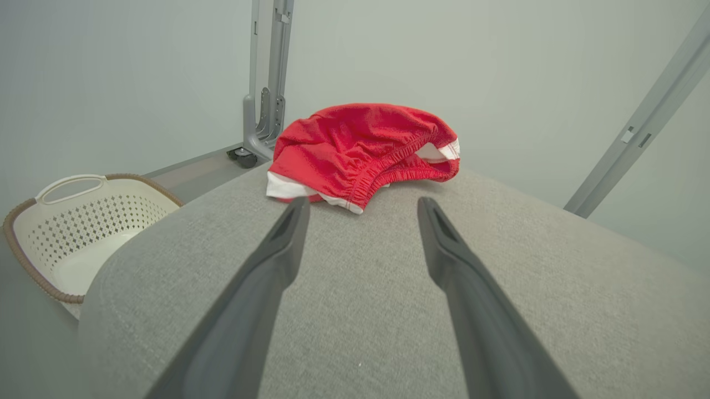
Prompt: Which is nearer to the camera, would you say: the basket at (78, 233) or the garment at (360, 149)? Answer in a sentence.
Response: From the camera's viewpoint, the closer of the basket at (78, 233) and the garment at (360, 149) is the garment.

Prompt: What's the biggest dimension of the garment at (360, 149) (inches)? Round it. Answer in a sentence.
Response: The object referred to as the garment at (360, 149) is roughly 9 in long.

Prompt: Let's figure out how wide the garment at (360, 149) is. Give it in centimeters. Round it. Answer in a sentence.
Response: The physical width of the garment at (360, 149) comes out to 13 cm.

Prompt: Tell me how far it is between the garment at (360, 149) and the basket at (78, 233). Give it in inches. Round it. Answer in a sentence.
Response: The garment at (360, 149) and the basket at (78, 233) sit about 28 in from each other.

